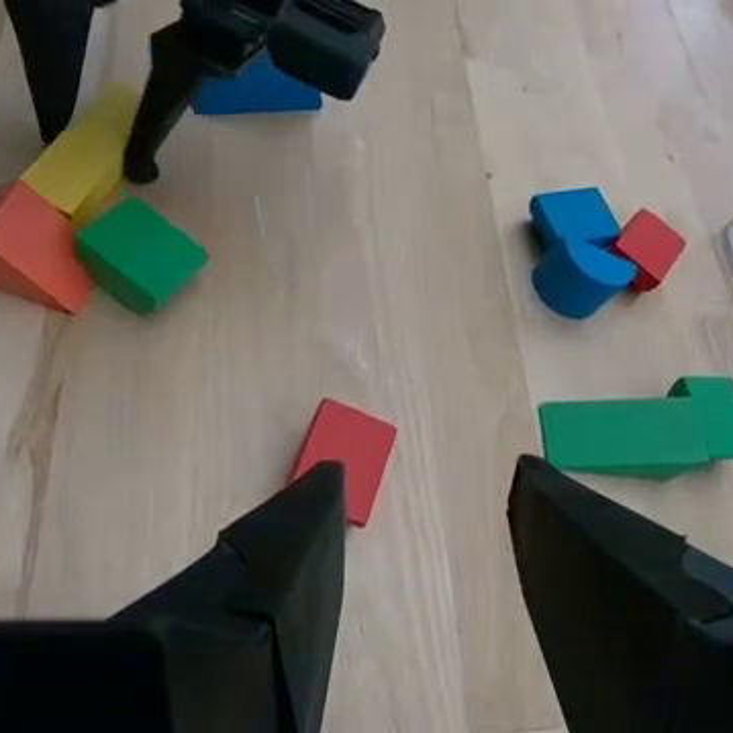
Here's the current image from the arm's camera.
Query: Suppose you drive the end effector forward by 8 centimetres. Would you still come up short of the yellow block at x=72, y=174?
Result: yes
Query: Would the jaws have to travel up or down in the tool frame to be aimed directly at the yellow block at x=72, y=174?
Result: up
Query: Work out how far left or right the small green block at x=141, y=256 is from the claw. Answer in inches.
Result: left by 3.7 inches
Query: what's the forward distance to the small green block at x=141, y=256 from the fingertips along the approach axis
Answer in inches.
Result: 5.7 inches
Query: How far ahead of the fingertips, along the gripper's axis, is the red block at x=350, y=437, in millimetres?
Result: 115 millimetres
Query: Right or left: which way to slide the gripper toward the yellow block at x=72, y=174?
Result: left
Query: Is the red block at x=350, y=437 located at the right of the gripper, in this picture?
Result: no
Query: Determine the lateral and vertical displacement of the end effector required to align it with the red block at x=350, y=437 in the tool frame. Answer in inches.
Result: left by 0.7 inches, down by 1.9 inches
